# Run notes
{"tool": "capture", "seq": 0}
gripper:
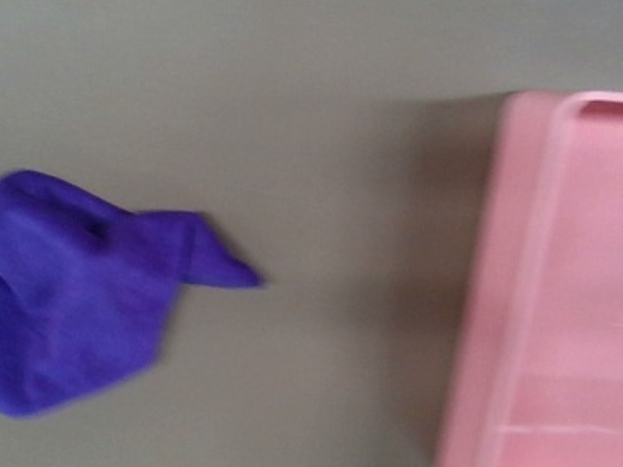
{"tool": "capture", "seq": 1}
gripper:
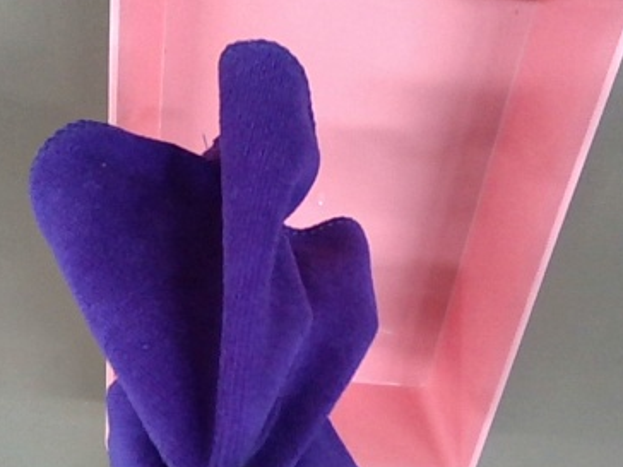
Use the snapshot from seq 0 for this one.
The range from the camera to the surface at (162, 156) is 42.1 cm.
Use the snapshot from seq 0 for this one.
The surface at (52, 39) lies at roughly 39.4 cm from the camera.
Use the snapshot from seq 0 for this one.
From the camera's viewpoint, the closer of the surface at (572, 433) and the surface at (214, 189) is the surface at (214, 189).
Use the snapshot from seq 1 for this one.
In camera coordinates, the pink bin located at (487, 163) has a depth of 44.6 cm.
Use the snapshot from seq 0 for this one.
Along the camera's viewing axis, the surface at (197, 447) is 48.8 cm out.
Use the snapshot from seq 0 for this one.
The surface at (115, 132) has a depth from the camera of 41.4 cm.
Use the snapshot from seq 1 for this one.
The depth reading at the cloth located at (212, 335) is 15.5 cm.
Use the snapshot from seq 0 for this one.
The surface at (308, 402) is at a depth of 48.2 cm.
